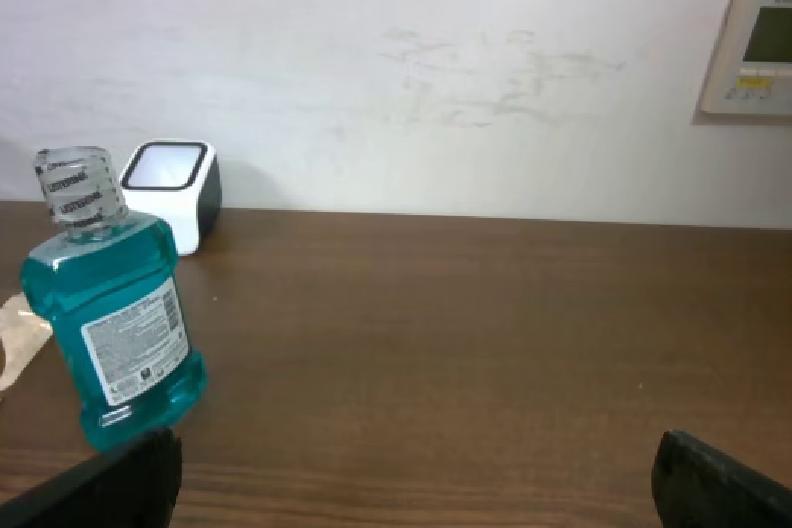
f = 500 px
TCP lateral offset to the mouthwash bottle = left: 16.1cm
